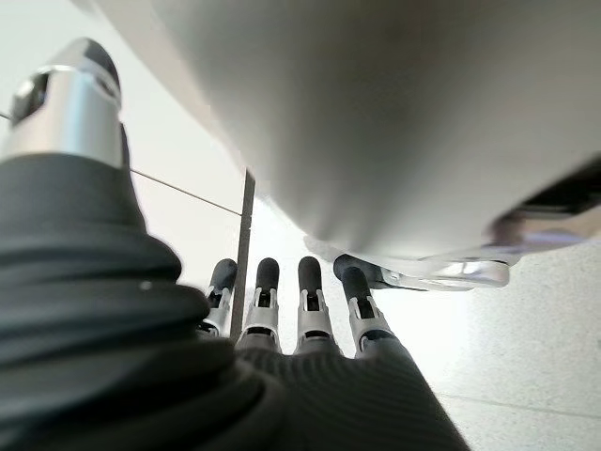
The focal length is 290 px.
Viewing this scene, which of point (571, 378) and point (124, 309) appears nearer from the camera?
point (124, 309)

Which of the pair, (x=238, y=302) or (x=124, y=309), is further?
(x=238, y=302)

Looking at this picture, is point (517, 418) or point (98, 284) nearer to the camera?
point (98, 284)

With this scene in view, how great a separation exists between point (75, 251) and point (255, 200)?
59.2 centimetres

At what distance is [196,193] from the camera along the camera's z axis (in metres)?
0.450

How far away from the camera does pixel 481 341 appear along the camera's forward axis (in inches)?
19.53

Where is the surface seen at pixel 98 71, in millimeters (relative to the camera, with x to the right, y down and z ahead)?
(-45, -34, 75)

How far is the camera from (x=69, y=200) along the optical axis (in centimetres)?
5.7

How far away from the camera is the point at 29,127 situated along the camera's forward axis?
0.064 metres

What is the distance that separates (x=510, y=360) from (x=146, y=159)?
0.621 m

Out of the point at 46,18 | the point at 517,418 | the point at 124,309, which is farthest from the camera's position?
the point at 517,418

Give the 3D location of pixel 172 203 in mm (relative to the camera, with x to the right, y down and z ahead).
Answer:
(-146, -7, 402)

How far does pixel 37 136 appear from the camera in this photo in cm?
6.3

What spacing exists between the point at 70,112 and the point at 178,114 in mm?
381

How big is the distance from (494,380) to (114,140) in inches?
24.60

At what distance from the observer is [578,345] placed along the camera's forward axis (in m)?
0.472

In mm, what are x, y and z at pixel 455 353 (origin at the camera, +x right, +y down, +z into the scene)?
(289, 239, 497)

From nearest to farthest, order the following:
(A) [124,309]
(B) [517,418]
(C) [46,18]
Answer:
(A) [124,309], (C) [46,18], (B) [517,418]

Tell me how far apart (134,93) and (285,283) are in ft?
1.339

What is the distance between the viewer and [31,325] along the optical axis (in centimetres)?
4.6

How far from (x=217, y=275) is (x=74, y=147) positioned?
8.8 centimetres

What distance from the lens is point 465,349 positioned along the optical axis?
1.629ft

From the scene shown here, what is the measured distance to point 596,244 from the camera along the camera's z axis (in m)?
0.502
